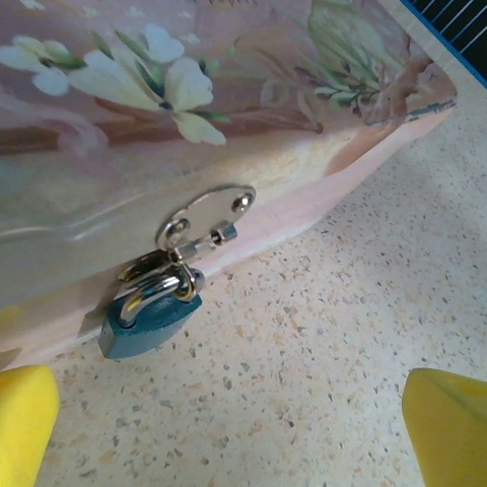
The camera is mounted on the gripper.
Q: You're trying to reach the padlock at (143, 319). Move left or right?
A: The padlock at (143, 319)? left.
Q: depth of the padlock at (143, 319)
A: It's 10.2 cm away.
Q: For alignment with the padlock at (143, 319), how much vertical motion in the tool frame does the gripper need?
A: Should be 0.9 cm up.
